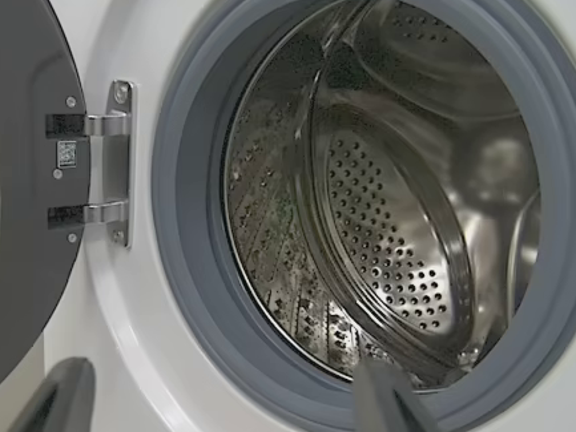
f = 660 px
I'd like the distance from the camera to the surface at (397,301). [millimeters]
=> 871 mm
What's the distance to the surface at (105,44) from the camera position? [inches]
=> 21.9 in
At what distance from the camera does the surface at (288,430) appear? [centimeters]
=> 52.2 cm
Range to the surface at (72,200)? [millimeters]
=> 544 mm
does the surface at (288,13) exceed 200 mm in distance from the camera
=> yes
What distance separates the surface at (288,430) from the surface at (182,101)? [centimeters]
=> 27.9 cm
